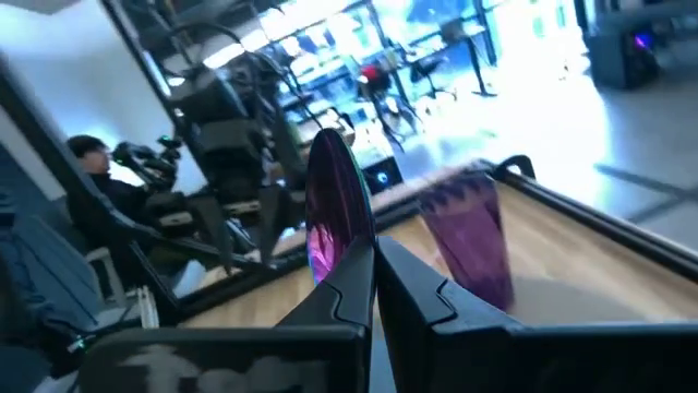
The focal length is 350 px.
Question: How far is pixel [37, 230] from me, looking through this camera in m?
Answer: 2.84 m

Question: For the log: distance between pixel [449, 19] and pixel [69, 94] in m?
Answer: 4.19 m

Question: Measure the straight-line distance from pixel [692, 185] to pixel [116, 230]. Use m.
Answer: 2.32 m

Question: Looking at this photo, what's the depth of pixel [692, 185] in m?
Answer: 1.68 m

